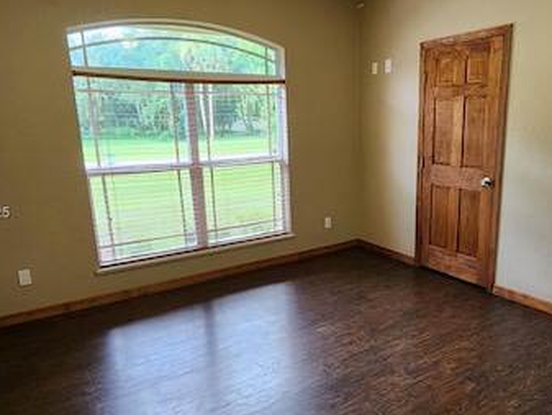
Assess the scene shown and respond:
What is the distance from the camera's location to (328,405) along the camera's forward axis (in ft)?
7.09

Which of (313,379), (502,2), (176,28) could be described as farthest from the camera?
(176,28)

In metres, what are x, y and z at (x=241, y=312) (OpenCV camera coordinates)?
(-0.24, 0.77, 3.32)

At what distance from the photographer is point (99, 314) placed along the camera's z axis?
3.44m

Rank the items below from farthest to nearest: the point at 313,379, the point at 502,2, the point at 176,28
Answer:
1. the point at 176,28
2. the point at 502,2
3. the point at 313,379

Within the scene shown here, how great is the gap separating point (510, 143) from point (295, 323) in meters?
2.02

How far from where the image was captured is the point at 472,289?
348cm

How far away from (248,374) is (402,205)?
240 cm

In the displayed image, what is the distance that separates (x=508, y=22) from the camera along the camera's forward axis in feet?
9.85

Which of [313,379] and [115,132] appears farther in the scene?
[115,132]

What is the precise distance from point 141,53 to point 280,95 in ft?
4.07

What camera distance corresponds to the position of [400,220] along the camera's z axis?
426 centimetres

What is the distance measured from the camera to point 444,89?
353 centimetres

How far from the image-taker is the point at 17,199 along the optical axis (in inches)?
127

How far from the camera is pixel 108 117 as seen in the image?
3474 millimetres

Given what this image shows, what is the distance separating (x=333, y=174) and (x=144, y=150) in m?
1.83

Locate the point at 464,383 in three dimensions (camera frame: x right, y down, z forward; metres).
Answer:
(1.00, 0.93, 2.26)

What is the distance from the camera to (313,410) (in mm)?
2134

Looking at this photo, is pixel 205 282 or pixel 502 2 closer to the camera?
pixel 502 2

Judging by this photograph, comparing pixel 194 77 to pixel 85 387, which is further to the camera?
pixel 194 77

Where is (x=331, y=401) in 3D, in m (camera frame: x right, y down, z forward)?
(0.28, 0.96, 2.20)

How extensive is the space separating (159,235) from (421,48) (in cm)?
269

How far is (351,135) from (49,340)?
123 inches
